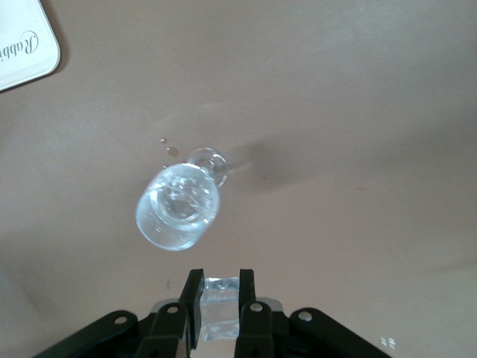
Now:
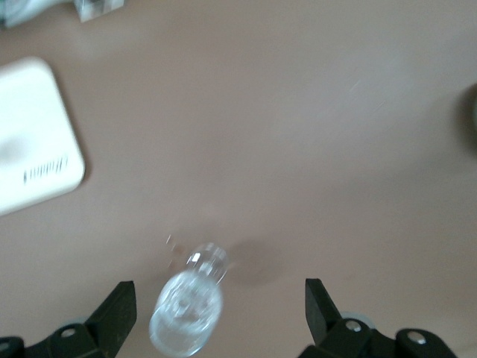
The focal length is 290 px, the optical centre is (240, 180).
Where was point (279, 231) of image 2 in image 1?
[288, 133]
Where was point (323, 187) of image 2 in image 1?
[345, 81]
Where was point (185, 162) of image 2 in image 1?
[181, 45]
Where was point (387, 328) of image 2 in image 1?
[396, 243]
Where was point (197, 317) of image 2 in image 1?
[191, 213]
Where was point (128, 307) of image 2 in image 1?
on the gripper
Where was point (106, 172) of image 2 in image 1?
[86, 56]
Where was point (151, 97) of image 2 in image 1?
out of view
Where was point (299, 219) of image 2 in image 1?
[313, 120]
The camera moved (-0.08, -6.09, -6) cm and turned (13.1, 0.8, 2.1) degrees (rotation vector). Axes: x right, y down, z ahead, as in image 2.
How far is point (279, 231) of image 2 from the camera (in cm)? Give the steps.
In image 1: (288, 133)
Lens distortion: small
Corrected for the turn = (288, 133) rotated by (-13.1, -0.8, -2.1) degrees = (283, 198)
Shift in y = 198 - 231 = -33 px
Pixels from centre = 198 - 180 = 18 px
Depth = (focal length × move down - pixels from centre × move ahead) / shift = (290 × (-6.09) - 18 × (-6)) / (-33) = (-1766.1 - (-108)) / (-33) = -1658.1 / (-33) = 50.2 cm
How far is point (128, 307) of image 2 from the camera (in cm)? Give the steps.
In image 1: it moves with the camera, so can't triangulate
Depth ≈ 13.9 cm
